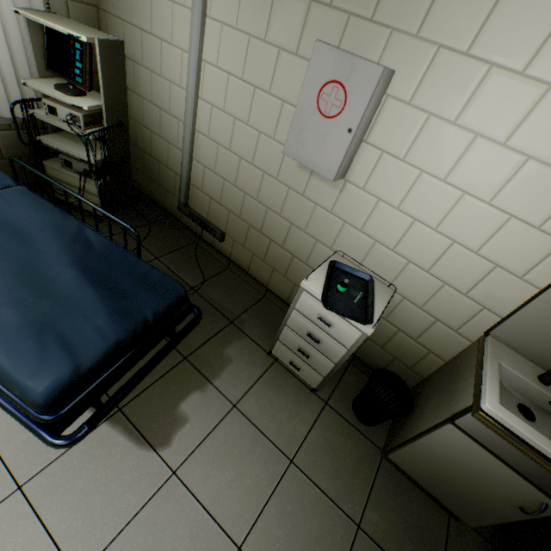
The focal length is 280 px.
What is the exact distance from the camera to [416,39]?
1.34 m

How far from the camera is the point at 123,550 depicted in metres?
1.29

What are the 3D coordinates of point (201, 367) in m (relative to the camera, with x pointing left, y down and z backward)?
(0.54, 0.68, -2.03)

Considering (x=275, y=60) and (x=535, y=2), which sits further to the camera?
(x=275, y=60)

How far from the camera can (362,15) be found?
1.42 metres

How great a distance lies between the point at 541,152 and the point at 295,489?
2.18m

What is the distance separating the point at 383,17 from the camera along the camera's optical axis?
1.37 m

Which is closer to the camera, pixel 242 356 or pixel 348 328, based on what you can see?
pixel 348 328

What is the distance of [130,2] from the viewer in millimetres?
2213

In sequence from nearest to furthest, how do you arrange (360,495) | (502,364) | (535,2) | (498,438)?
(535,2) → (498,438) → (502,364) → (360,495)

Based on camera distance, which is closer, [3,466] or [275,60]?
[3,466]

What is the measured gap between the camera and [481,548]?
1717 mm

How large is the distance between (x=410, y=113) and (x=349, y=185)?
19.7 inches

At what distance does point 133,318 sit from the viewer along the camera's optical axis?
4.05 ft

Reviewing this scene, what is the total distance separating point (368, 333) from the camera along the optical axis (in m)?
1.58

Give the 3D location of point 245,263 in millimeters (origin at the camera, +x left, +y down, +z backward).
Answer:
(294, -115, -2729)

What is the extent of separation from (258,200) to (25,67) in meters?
2.13

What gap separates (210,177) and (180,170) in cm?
42

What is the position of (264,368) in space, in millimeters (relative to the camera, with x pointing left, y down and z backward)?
(85, 736, -2170)

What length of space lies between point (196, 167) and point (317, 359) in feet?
6.55

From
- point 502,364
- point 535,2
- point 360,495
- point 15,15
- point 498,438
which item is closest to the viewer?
point 535,2

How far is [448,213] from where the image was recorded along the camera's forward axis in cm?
156

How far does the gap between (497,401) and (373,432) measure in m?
1.00
